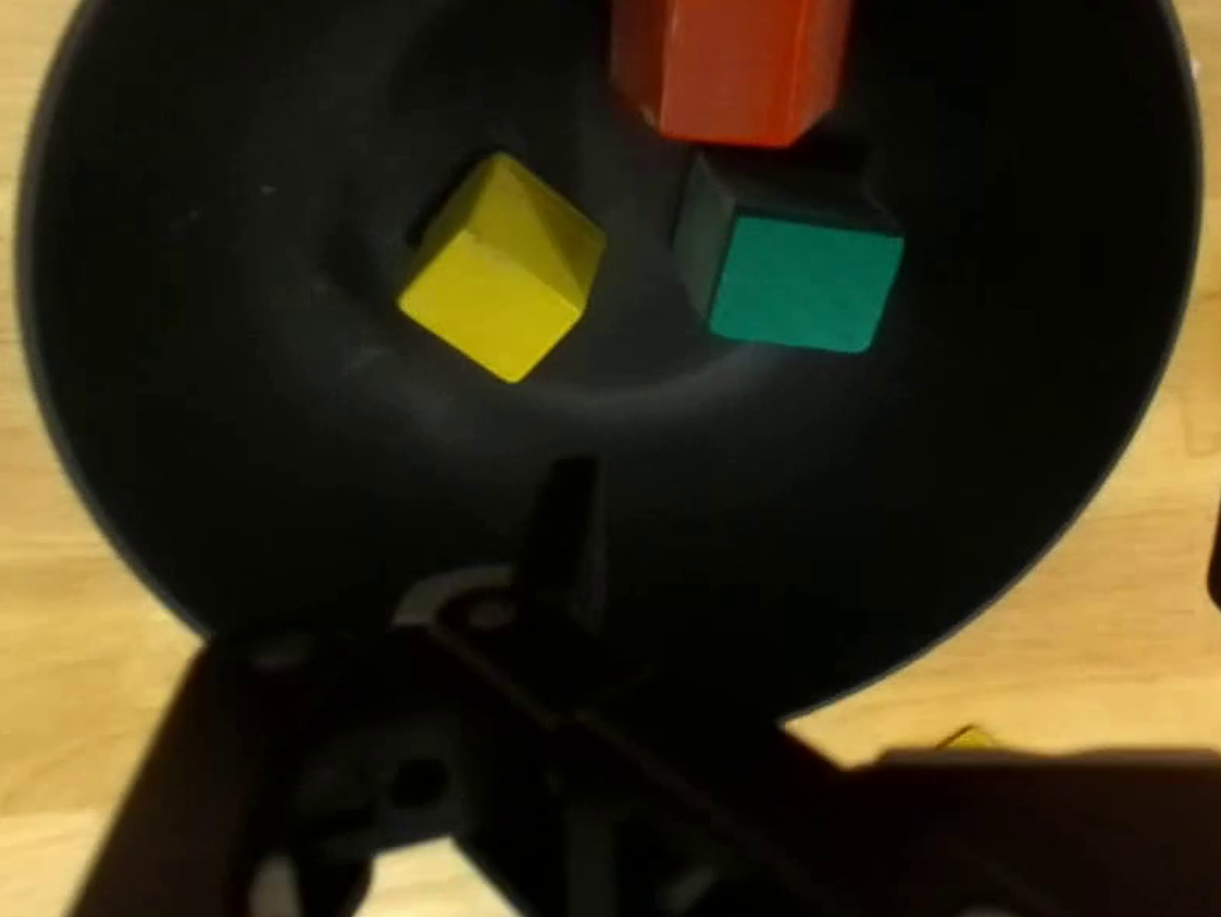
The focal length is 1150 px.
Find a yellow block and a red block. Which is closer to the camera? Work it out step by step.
Yellow block: at (505, 278), depth ≈ 19.7 cm
Red block: at (733, 36), depth ≈ 17.2 cm
Depths: 17.2 < 19.7
Closer to the camera: red block
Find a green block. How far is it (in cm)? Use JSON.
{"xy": [803, 278], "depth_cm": 20.0}
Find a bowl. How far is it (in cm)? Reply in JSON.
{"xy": [211, 227], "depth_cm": 18.0}
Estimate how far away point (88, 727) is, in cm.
26.4
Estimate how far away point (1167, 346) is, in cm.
18.6
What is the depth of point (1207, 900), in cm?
8.2
